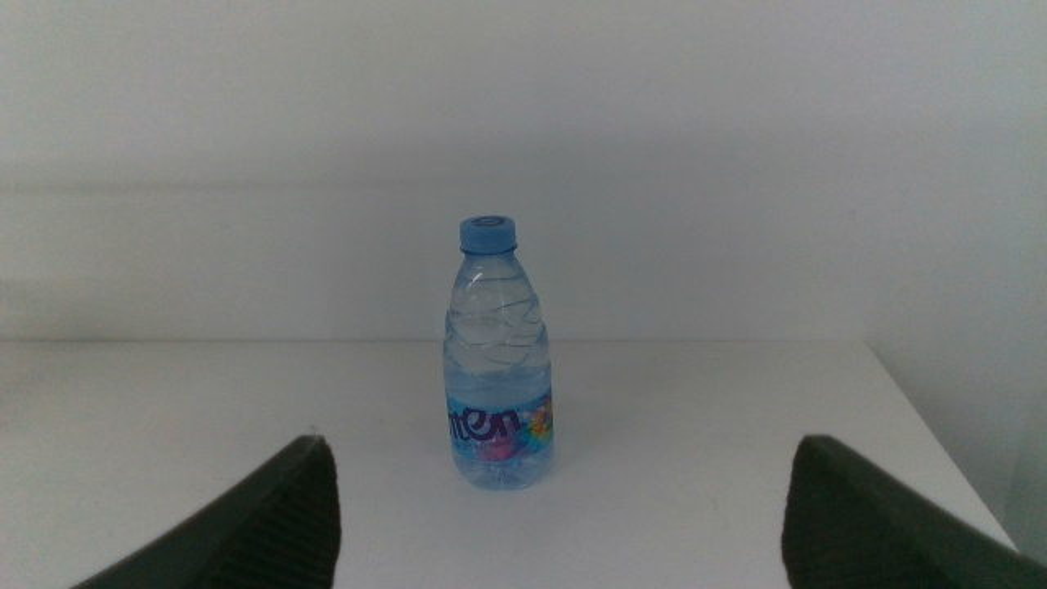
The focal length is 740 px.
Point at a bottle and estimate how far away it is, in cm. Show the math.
Position in the image: (496, 337)
Edge pixels: (491, 216), (501, 487)
Size in the image = sqrt((501 - 491)^2 + (487 - 216)^2) = 271 px
Physical size ≈ 16.5 cm
Distance = focal length * physical size / size in the image = 740 * 16.5 / 271 = 45.1 cm
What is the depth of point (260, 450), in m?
0.51
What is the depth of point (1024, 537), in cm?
64.7
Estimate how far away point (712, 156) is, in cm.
58.1
